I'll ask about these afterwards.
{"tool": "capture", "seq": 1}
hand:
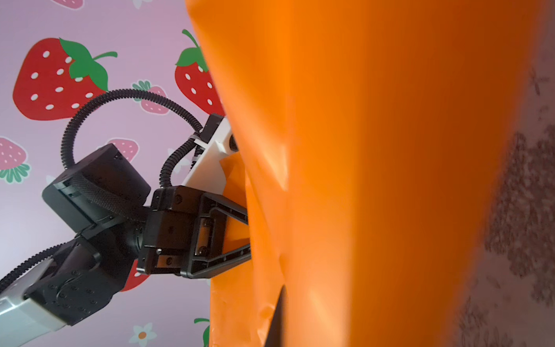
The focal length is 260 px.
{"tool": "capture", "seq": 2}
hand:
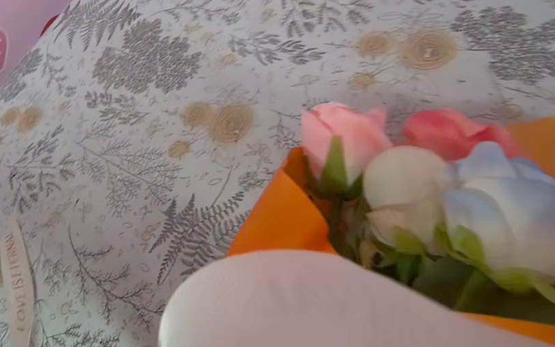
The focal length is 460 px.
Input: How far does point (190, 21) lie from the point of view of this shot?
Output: Around 51.9 cm
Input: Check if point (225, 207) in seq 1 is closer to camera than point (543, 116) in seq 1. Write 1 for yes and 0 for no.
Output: 0
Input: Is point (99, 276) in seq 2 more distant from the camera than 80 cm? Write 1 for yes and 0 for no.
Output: 0
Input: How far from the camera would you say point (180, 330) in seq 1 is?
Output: Around 79.6 cm
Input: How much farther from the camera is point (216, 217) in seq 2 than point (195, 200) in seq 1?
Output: 15.4 cm
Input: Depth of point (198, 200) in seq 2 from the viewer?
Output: Around 40.6 cm
